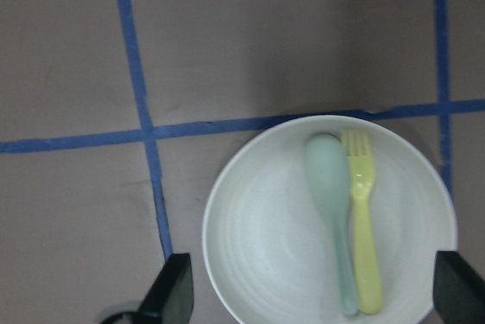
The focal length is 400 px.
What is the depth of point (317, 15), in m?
0.310
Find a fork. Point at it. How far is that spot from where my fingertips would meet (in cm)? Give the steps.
Where the fingertips would meet: at (312, 262), depth: about 15.9 cm
Fork: at (355, 140), depth: about 31.5 cm
Ahead = object depth - fingertip depth = 31.5 - 15.9 = 15.6 cm
Right of the fingertips: about 4.5 cm
Down from the fingertips: about -5.7 cm
Distance = sqrt(ahead^2 + right^2 + down^2) = sqrt(15.6^2 + 4.5^2 + (-5.7)^2) = 17.2 cm
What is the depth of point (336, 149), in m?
0.317
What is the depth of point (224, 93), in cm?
32.0
